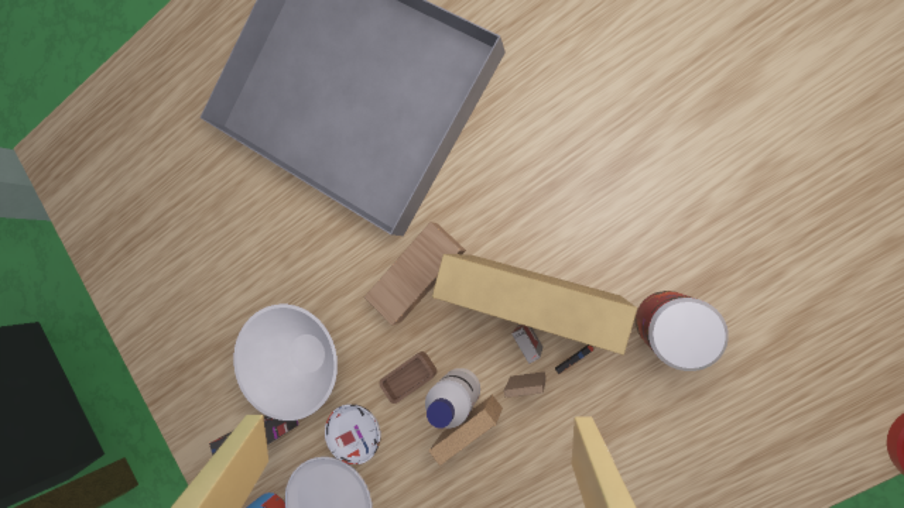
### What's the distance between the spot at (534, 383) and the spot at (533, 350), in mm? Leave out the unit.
46

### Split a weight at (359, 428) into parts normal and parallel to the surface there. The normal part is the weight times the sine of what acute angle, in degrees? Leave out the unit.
90

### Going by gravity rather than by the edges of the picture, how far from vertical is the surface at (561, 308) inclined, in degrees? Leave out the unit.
90

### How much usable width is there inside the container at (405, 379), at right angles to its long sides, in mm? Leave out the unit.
29

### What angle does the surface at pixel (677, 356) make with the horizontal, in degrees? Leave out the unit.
2

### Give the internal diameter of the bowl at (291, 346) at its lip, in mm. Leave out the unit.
145

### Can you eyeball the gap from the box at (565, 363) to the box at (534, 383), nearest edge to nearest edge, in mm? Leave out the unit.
15

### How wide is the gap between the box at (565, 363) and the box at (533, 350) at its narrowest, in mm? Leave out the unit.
29

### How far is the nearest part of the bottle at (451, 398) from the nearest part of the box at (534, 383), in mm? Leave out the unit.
42

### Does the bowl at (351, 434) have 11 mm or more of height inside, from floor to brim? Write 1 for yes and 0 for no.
1

